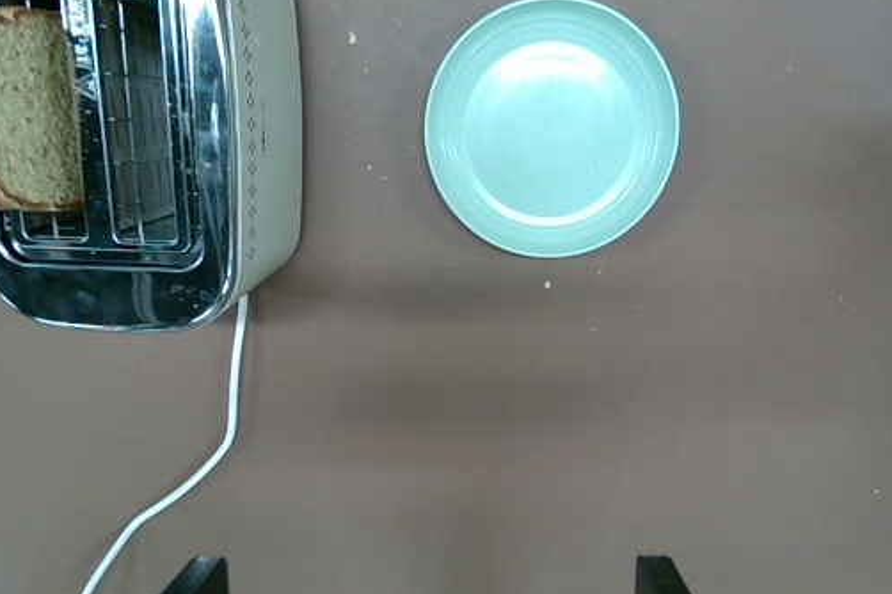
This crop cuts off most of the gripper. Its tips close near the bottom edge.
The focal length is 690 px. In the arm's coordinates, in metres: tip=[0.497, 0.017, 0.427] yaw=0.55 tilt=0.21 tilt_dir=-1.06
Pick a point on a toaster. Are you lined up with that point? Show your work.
Toaster: pixel (178, 16)
Spot straight below the gripper: (469, 230)
Gap right in the image ≈ -0.149 m
Gap up in the image ≈ 0.153 m
Image right, in the arm's axes = (cos(yaw), sin(yaw)) = (cos(0.55), sin(0.55)) = (0.853, 0.523)
Image up, in the arm's axes = (-sin(yaw), cos(yaw)) = (-0.523, 0.853)
Move = gap right × image right + gap up × image up = -0.149 × (0.853, 0.523) + 0.153 × (-0.523, 0.853) = (-0.207, 0.053) m
New position = tip + move = (0.497, 0.017) + (-0.207, 0.053) = (0.290, 0.070) m
Distance to move = √((-0.207)² + 0.053²) = 0.214 m
Lined up (within 0.02 m)? 0.214 ≥ 0.02, so no
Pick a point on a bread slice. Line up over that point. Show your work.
Bread slice: pixel (0, 61)
Spot straight below the gripper: (469, 230)
Gap right in the image ≈ -0.231 m
Gap up in the image ≈ 0.131 m
Image right, in the arm's axes = (cos(yaw), sin(yaw)) = (cos(0.55), sin(0.55)) = (0.853, 0.523)
Image up, in the arm's axes = (-sin(yaw), cos(yaw)) = (-0.523, 0.853)
Move = gap right × image right + gap up × image up = -0.231 × (0.853, 0.523) + 0.131 × (-0.523, 0.853) = (-0.266, -0.009) m
New position = tip + move = (0.497, 0.017) + (-0.266, -0.009) = (0.231, 0.008) m
Distance to move = √((-0.266)² + (-0.009)²) = 0.266 m
Lined up before the move (within 0.02 m)? 0.266 ≥ 0.02, so no
